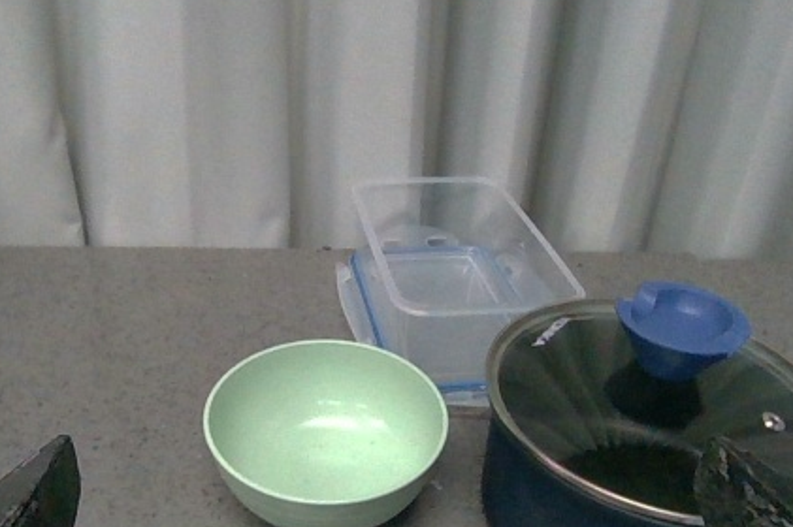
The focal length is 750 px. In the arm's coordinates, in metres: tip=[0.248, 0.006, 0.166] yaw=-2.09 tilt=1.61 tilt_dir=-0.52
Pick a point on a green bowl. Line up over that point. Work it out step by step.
Green bowl: pixel (326, 435)
Where the gripper would land: below the image
Offset right in the image ≈ -0.002 m
Offset up in the image ≈ 0.295 m
Image right, in the arm's axes = (cos(yaw), sin(yaw)) = (cos(-2.09), sin(-2.09)) = (-0.496, -0.868)
Image up, in the arm's axes = (-sin(yaw), cos(yaw)) = (0.868, -0.496)
Move = offset right · image right + offset up · image up = -0.002 · (-0.496, -0.868) + 0.295 · (0.868, -0.496) = (0.257, -0.145) m
Goal = tip + move = (0.248, 0.006) + (0.257, -0.145) = (0.505, -0.139) m
Distance to move = √(0.257² + (-0.145)²) = 0.295 m
Already lined up (within 0.02 m)? 0.295 ≥ 0.02, so no
